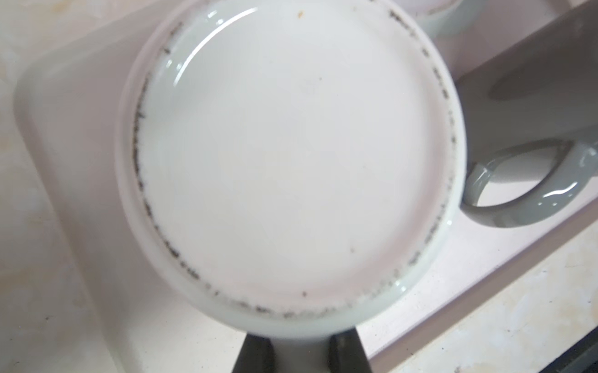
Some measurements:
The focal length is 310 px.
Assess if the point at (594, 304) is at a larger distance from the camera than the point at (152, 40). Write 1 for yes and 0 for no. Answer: 1
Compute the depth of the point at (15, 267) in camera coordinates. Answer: 7.7 inches.
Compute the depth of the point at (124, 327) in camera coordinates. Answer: 7.8 inches.
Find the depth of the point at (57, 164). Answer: 7.7 inches.
